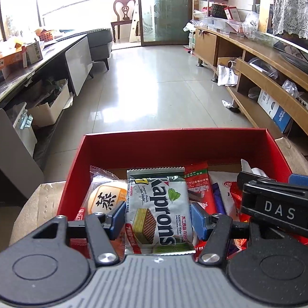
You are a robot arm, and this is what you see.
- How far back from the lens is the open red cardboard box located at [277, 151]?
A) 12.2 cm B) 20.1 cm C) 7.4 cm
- B) 20.1 cm
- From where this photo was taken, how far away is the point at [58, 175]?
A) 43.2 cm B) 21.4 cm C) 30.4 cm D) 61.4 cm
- D) 61.4 cm
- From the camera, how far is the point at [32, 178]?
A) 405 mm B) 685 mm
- A) 405 mm
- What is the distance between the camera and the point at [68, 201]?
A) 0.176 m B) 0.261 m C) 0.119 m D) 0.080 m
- A) 0.176 m
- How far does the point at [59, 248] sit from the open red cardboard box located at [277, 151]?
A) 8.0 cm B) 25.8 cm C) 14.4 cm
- B) 25.8 cm
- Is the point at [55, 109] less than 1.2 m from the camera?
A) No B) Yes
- B) Yes
